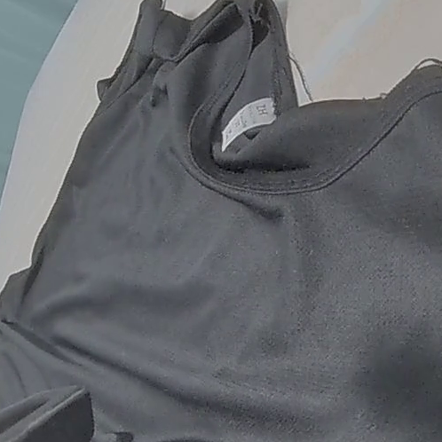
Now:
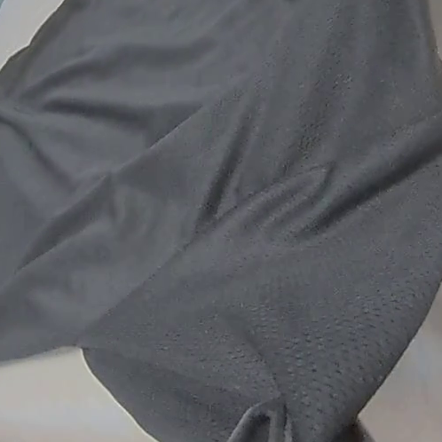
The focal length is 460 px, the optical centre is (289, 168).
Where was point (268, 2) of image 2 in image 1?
[254, 231]
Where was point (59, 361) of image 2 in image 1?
out of view
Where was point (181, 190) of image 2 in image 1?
out of view
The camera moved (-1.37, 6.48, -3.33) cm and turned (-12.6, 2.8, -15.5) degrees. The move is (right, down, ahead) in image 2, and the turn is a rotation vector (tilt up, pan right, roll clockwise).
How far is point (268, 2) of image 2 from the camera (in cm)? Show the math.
Match in image 1: (254, 231)
Lens distortion: too large to triangulate
Depth by eye ≈ 23.0 cm
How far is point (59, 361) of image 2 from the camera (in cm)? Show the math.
Match in image 1: out of view, so can't triangulate
Depth by eye ≈ 23.5 cm
